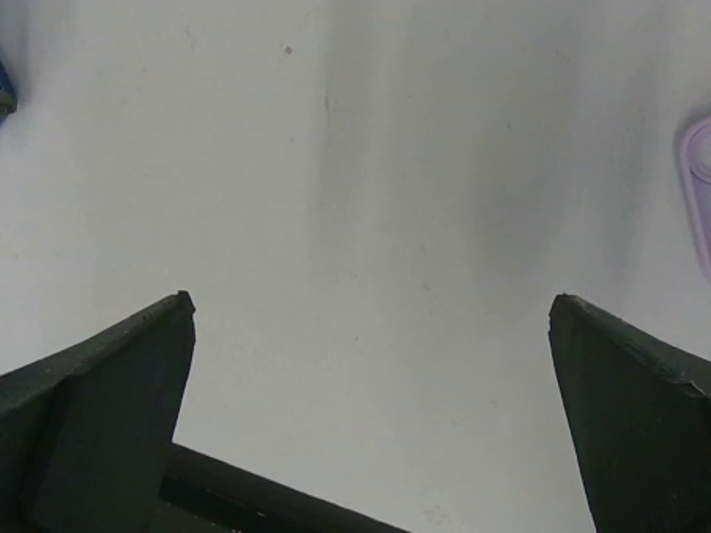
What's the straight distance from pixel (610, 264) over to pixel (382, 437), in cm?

Just about 15.0 cm.

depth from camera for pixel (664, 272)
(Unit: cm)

25.9 cm from the camera.

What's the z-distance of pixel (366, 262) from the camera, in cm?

Roughly 32.3 cm from the viewpoint.

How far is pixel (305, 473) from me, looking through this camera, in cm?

About 36.2 cm from the camera.

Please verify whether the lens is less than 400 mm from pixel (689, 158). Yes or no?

yes

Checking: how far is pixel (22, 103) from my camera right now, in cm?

Depth: 42.2 cm.

